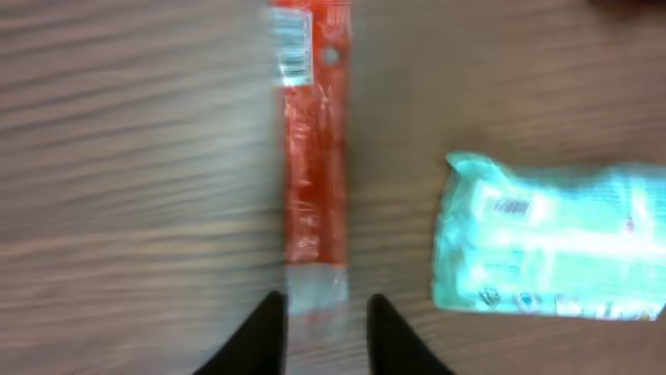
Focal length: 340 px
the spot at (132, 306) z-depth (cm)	16.9
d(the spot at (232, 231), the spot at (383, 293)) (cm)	8.5
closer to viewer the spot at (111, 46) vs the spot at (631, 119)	spot at (111, 46)
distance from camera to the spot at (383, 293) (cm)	18.0
